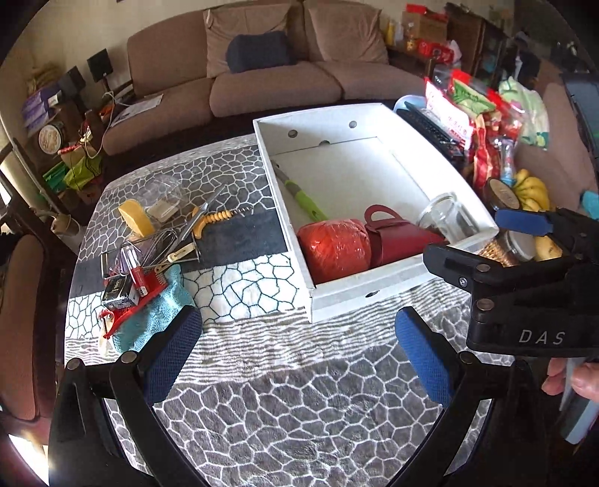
How far is the yellow corkscrew located at column 213, row 217 from where the picture was taken in metres? Tell me briefly. -> About 0.407 meters from the camera.
How far from the camera would you say the yellow roll located at column 137, row 217 is in metres? Tell me briefly. -> Roughly 0.335 meters from the viewpoint.
Does point column 410, row 313 fall at a range of less than 0.073 meters from the camera? Reply YES or NO. -> NO
Need depth of the worktop located at column 292, row 408 from the camera. Give it in metres. Tell me briefly. -> The depth is 0.239 meters.
How far back from the lens is the blue cloth located at column 150, row 315 in metres? Tell me briefly. -> Its depth is about 0.301 meters.
Quick one: point column 383, row 412 nearer the lens than point column 163, row 80? Reply YES or NO. -> YES
From the yellow corkscrew located at column 213, row 217, how far is the worktop located at column 292, row 408 in metres? Tell me briefly. -> About 0.341 meters apart.
